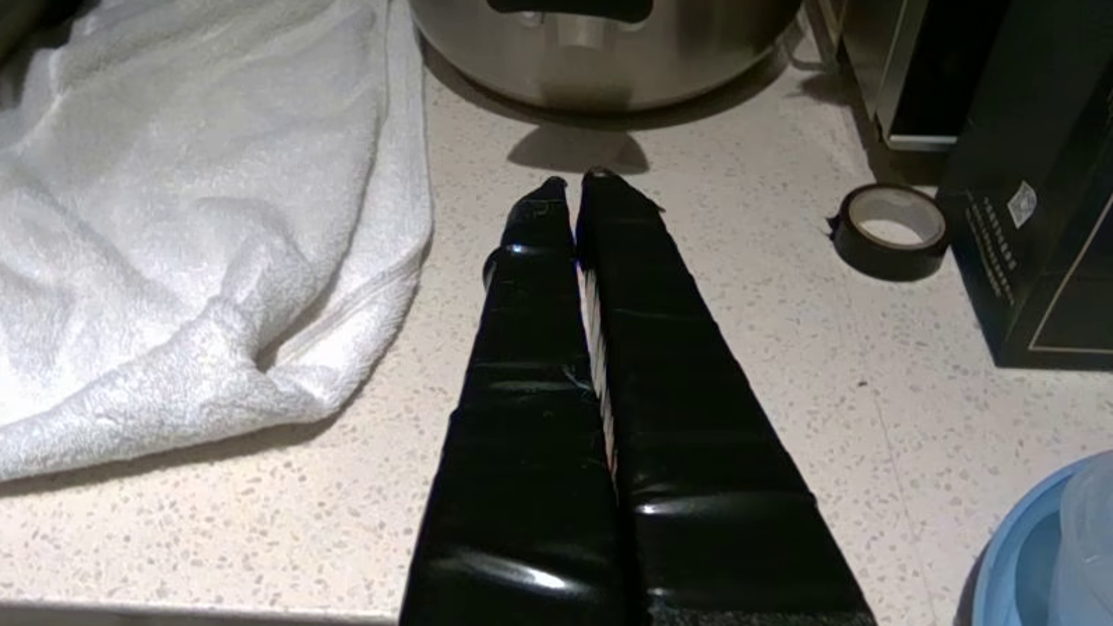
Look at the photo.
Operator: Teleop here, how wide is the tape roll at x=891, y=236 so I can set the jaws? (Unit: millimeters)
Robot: about 55 mm
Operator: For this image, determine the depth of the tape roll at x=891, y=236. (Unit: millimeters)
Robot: about 441 mm
